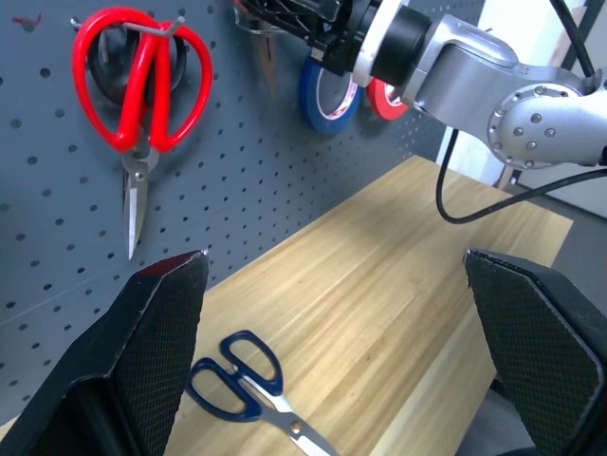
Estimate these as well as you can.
Input: please estimate depth for pixel column 503, row 256
Answer in mm. Leave out the unit.
Output: 91
Input: please estimate depth for pixel column 428, row 277
Answer in mm. Leave out the unit.
Output: 444
Input: please estimate depth for pixel column 123, row 148
Answer in mm. Leave out the unit.
Output: 229
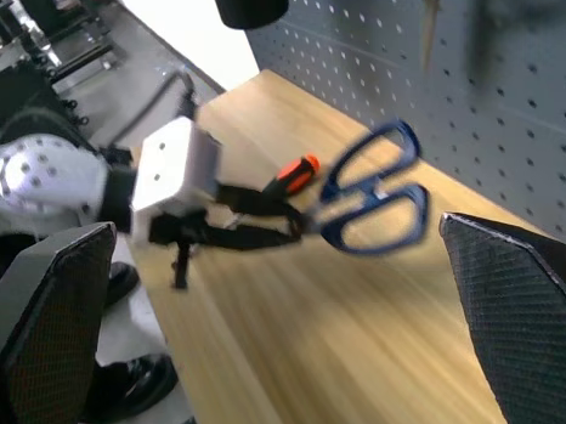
Input: please estimate depth for pixel column 462, row 95
Answer in mm. Leave out the unit.
Output: 353
Input: please estimate depth for pixel column 156, row 225
Answer in mm. Leave out the unit.
Output: 305
Input: please estimate depth for pixel column 493, row 108
Answer in mm. Leave out the unit.
Output: 331
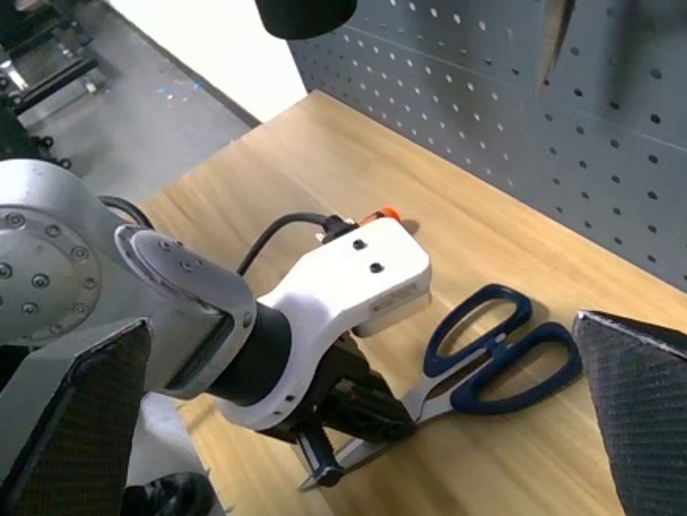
Input: please estimate depth for pixel column 514, row 60
Answer in mm. Leave out the unit.
Output: 375
Input: please estimate depth for pixel column 16, row 379
Answer in mm. Leave out the unit.
Output: 73
Input: please estimate depth for pixel column 553, row 385
Answer in mm. Leave out the unit.
Output: 333
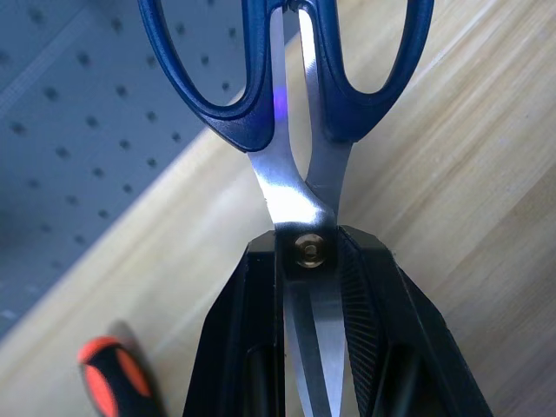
Input: please estimate depth for pixel column 543, row 283
Answer in mm. Leave out the unit.
Output: 124
Input: please estimate depth for pixel column 277, row 23
Answer in mm. Leave out the unit.
Output: 82
Input: please estimate depth for pixel column 420, row 188
Answer in mm. Leave out the unit.
Output: 155
